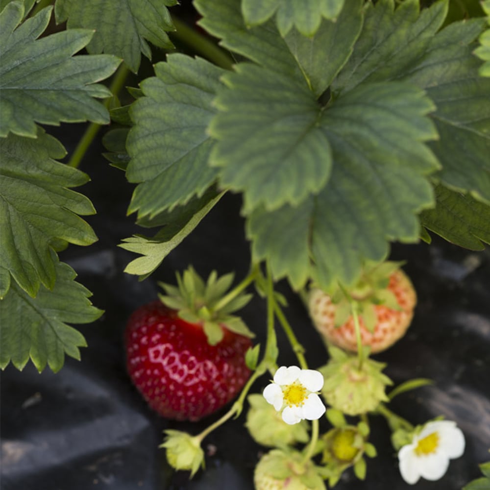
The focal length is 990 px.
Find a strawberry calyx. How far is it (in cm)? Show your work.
Pixel: (207, 303)
Opposite edges: (159, 282), (253, 334)
Size in the image = sqrt((253 - 159)**2 + (334 - 282)**2) = 107 px
True size ~ 3.6 cm
Distance from the camera = focal length * true size / size in the image = 990 * 3.6 / 107 = 33.3 cm
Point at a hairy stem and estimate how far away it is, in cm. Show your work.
Pixel: (94, 126)
Opposite edges: (71, 166), (125, 65)
Size in the image = sqrt((125 - 71)**2 + (166 - 65)**2) = 115 px
True size ~ 3.9 cm
Distance from the camera = focal length * true size / size in the image = 990 * 3.9 / 115 = 33.6 cm
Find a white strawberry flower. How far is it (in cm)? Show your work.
Pixel: (296, 394)
Opposite edges: (274, 375), (321, 416)
Size in the image = sqrt((321 - 274)**2 + (416 - 375)**2) = 62 px
True size ~ 1.8 cm
Distance from the camera = focal length * true size / size in the image = 990 * 1.8 / 62 = 28.7 cm
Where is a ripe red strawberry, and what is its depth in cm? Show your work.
Pixel: (188, 348)
Opposite edges: (173, 418), (213, 273)
Size in the image = sqrt((213 - 173)**2 + (418 - 273)**2) = 150 px
True size ~ 5.1 cm
Distance from the camera = focal length * true size / size in the image = 990 * 5.1 / 150 = 33.7 cm
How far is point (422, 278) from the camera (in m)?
0.37
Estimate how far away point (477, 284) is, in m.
0.36
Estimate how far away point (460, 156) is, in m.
0.25
